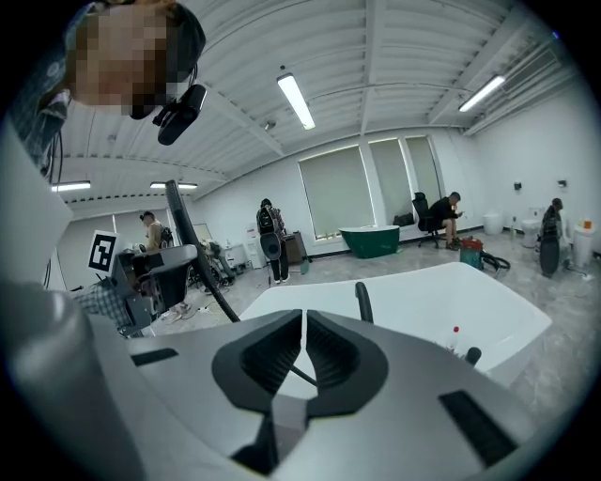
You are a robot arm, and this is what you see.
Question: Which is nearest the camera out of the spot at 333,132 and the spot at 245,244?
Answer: spot at 333,132

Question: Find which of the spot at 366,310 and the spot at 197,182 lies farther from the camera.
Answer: spot at 197,182

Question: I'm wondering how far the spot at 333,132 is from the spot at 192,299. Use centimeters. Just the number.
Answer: 484

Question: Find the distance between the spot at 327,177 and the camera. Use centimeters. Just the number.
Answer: 336

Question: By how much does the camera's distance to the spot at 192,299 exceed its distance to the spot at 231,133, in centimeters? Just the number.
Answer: 40

